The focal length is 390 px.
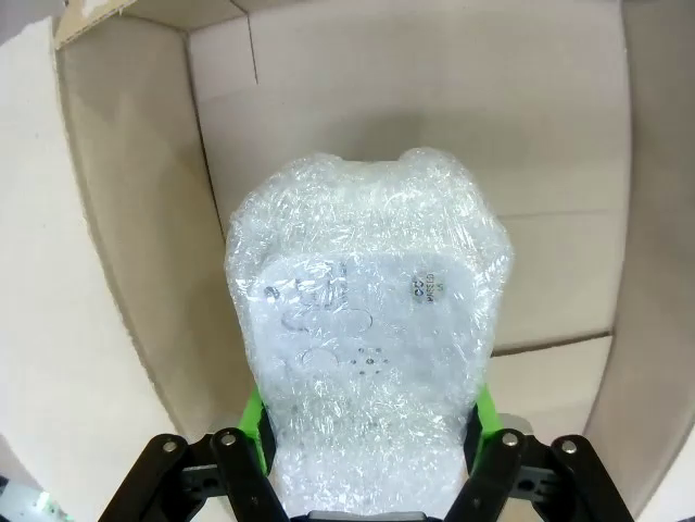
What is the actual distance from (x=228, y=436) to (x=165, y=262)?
87 millimetres

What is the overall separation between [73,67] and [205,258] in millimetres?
117

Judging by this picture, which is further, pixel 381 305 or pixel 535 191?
pixel 535 191

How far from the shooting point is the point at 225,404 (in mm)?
193

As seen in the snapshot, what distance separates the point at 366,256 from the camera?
0.094m

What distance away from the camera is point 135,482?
7.9 cm

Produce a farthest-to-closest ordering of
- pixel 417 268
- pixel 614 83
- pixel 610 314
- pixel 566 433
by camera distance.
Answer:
1. pixel 566 433
2. pixel 610 314
3. pixel 614 83
4. pixel 417 268

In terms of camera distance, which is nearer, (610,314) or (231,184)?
(231,184)

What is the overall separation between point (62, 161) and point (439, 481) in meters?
0.166

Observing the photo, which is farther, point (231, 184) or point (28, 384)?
point (231, 184)

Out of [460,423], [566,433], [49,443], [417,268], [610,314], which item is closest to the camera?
[417,268]

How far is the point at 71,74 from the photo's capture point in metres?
0.094

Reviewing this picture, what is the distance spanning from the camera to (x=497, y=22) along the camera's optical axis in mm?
163

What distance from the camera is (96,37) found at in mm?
103

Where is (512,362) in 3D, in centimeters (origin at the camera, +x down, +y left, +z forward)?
(6.2, -11.1, 24.5)

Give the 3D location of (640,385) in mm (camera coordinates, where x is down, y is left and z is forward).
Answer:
(74, -189, 197)

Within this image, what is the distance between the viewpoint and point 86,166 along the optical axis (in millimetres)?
107

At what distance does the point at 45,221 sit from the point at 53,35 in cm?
6.2

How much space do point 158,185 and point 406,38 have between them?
5.37 inches

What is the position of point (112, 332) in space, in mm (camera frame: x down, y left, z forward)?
(22, 83, 122)

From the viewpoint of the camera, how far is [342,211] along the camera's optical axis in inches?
3.91

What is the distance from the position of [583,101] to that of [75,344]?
10.52 inches

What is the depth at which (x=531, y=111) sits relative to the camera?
0.181 metres
